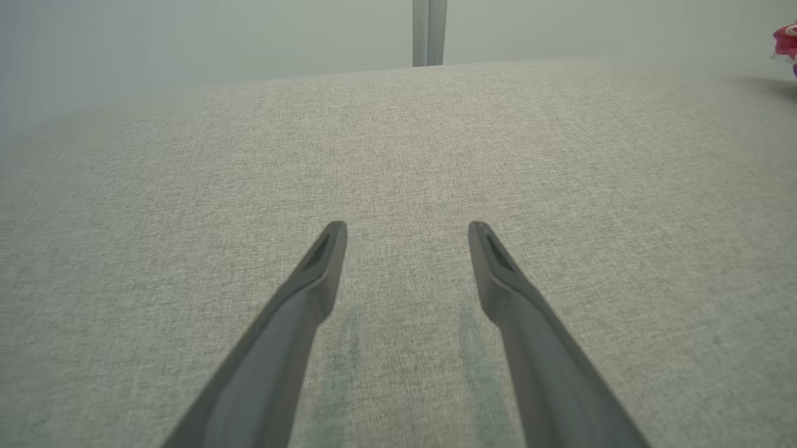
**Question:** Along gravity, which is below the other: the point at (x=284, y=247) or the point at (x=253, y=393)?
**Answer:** The point at (x=284, y=247).

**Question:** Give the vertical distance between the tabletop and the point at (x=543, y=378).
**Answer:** About 6.0 centimetres.

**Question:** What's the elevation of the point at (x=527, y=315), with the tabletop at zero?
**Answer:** About 5.8 centimetres.

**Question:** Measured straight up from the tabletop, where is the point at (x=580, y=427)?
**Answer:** About 6.3 centimetres.

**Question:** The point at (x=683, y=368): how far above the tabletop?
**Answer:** About 0.0 centimetres.

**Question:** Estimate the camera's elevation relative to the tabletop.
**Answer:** About 12.7 centimetres.

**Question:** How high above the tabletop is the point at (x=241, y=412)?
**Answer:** About 6.4 centimetres.

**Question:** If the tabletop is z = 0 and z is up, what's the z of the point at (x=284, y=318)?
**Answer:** About 6.1 centimetres.

